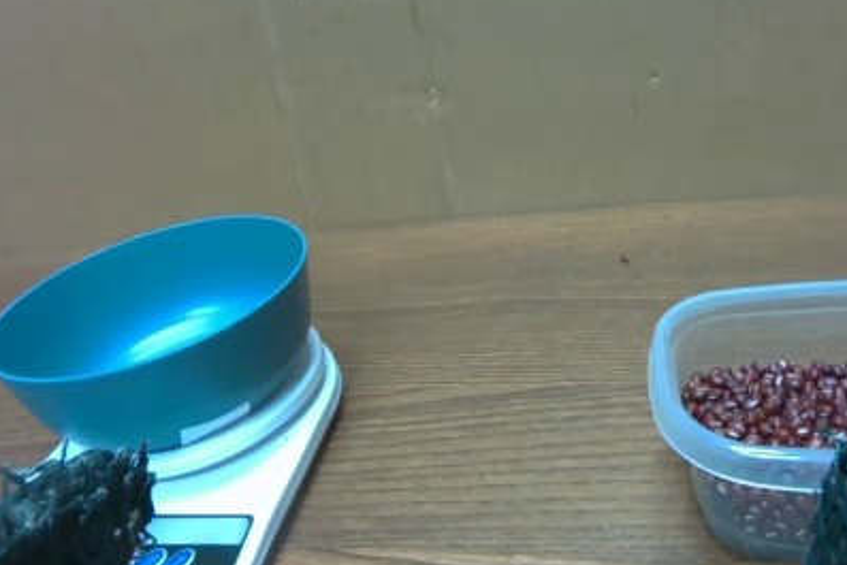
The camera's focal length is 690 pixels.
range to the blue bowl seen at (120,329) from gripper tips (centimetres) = 40
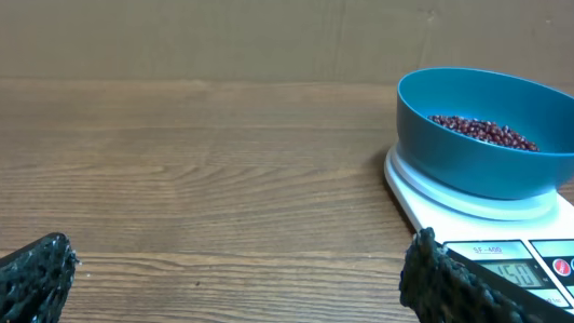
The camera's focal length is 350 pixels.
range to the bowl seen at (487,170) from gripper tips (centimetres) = 26
